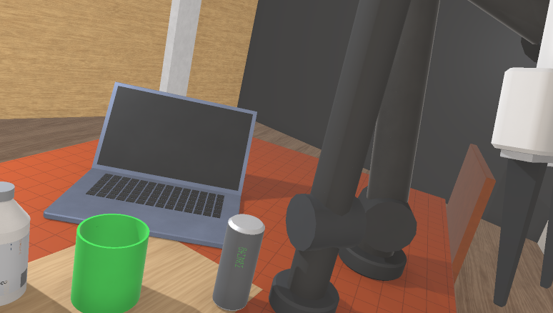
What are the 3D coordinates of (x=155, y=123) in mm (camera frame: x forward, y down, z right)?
(972, -77, -281)

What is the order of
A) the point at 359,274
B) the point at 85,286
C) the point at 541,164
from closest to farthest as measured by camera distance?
the point at 541,164
the point at 85,286
the point at 359,274

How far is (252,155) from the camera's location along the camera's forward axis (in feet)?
4.293

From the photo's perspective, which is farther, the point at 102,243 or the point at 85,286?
the point at 102,243

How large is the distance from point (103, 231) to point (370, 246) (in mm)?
468

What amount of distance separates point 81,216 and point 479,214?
176.2 cm

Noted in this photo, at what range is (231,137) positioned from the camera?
3.252ft

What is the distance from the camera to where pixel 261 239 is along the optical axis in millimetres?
585

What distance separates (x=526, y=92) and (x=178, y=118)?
0.805 m

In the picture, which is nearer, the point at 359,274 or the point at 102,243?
the point at 102,243

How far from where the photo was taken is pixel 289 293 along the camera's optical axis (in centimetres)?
62.1

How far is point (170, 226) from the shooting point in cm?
77.3

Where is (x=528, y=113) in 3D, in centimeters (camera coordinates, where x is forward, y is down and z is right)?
(28.4, -3.0, 17.3)

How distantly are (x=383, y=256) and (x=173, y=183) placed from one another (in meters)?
0.484

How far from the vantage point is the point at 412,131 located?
0.720m

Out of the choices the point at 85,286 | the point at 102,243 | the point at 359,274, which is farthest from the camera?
the point at 359,274

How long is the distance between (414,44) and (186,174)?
0.562 m

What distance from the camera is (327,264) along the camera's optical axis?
602 mm

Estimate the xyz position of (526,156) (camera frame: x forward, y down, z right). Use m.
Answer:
(0.292, 0.000, 0.177)

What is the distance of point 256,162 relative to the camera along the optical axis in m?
1.252

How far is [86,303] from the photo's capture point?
53.8 cm

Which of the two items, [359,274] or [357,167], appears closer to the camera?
[357,167]

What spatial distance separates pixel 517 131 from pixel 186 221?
2.068 feet
